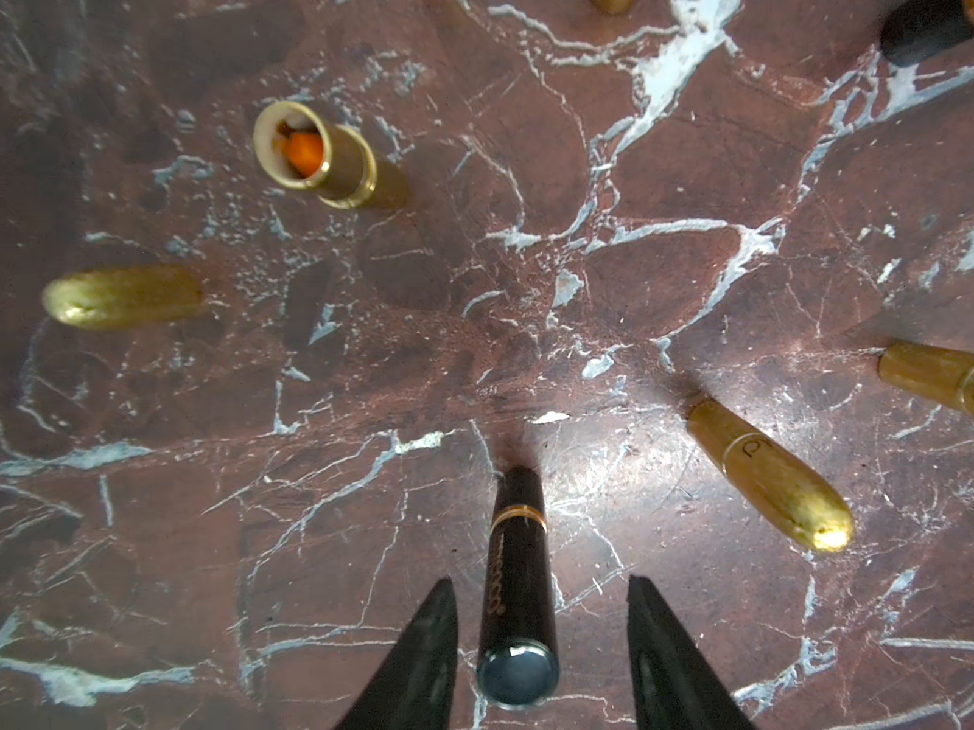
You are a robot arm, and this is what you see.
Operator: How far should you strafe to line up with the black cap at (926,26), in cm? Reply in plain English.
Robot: It comes to 12.2 centimetres to the right.
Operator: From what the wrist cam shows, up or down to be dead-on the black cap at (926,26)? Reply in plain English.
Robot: That's a move up.
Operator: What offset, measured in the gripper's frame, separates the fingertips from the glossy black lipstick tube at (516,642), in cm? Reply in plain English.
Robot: Estimate: 0.6 centimetres to the left, 0.9 centimetres down and 0.5 centimetres back.
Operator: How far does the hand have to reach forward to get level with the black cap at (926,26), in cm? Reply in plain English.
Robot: 9.8 centimetres from the fingertips.
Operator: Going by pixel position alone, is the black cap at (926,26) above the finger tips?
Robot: Yes.
